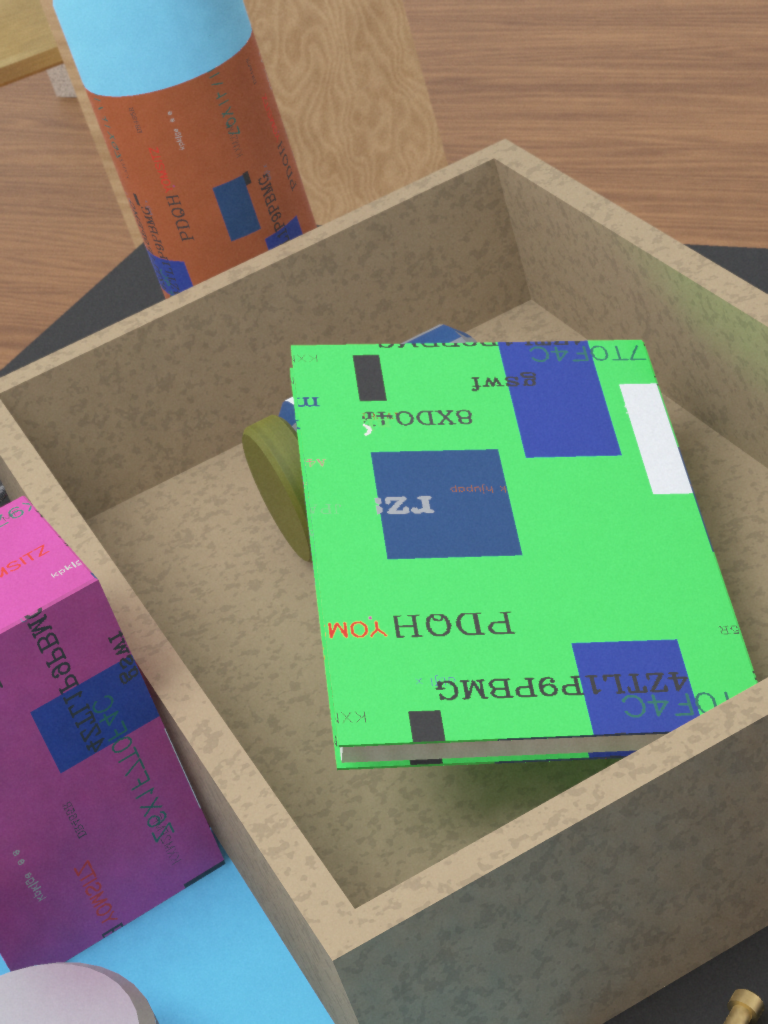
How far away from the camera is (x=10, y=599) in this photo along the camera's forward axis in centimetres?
59.6

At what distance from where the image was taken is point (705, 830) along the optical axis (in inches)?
21.71

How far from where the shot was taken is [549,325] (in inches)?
34.58

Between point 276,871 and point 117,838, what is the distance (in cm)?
10.7

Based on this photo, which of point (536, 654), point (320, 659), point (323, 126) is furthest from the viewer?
point (323, 126)

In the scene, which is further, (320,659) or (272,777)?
(320,659)

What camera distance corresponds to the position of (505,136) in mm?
2877

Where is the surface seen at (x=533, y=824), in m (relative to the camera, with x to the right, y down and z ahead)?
(0.040, 0.083, 0.532)

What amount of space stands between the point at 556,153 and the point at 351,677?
7.397 ft

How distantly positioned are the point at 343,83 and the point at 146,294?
1.441 metres

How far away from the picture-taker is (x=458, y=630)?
635 mm

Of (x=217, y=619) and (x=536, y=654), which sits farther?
(x=217, y=619)

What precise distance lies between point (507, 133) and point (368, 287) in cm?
207.9

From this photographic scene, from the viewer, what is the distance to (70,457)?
0.836m

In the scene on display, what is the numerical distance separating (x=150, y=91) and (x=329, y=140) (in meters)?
1.588

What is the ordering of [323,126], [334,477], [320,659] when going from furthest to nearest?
[323,126] > [320,659] > [334,477]

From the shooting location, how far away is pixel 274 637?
750 millimetres

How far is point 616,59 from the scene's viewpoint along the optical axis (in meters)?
2.986

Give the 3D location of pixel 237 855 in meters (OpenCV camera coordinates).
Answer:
(-0.046, 0.109, 0.631)

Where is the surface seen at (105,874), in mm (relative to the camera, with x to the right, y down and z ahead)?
(-89, 116, 639)

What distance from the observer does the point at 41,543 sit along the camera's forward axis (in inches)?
24.26

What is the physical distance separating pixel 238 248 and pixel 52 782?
32.3cm

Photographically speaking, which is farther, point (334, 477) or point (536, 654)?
point (334, 477)
